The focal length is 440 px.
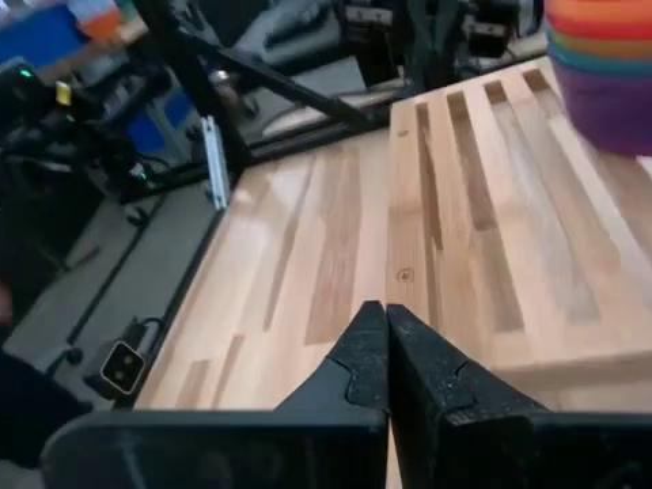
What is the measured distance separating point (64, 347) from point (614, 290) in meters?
2.59

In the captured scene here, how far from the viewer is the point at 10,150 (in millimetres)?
709

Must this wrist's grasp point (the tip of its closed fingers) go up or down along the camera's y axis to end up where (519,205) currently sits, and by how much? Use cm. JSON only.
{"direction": "up", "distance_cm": 3.9}

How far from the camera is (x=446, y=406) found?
0.197 feet

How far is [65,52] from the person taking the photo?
2304mm

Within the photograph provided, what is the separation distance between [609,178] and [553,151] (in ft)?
0.13

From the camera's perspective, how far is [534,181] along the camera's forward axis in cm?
23.1

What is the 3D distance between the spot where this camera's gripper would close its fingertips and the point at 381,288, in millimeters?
354

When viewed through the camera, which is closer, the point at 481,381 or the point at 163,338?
the point at 481,381

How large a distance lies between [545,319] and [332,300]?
31.6cm

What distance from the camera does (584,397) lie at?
0.16m

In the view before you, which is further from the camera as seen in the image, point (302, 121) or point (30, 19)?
point (30, 19)

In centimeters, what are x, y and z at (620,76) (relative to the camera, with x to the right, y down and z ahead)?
(12.3, -7.0, 17.8)

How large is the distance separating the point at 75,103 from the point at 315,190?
48.4cm

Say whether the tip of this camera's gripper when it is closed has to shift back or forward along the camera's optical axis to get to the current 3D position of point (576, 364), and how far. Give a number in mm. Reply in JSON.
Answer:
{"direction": "forward", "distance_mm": 44}

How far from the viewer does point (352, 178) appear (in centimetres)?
65.3

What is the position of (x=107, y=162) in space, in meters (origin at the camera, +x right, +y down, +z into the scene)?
(-0.416, -0.157, 0.865)

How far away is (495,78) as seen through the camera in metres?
0.34

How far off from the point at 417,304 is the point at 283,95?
0.59 meters

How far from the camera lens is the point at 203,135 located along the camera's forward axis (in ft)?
2.62

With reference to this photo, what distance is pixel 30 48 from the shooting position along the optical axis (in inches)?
90.93

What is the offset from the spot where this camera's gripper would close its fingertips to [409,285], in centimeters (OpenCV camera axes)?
(2.5, 0.0, 10.4)

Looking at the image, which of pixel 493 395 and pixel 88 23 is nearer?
pixel 493 395

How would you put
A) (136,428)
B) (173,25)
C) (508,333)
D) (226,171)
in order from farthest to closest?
(226,171) > (173,25) > (508,333) > (136,428)

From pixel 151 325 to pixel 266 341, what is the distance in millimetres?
183

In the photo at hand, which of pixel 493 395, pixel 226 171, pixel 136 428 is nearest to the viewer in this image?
pixel 136 428

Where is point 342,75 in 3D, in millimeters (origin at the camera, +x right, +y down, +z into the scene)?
(43, -410, 1074)
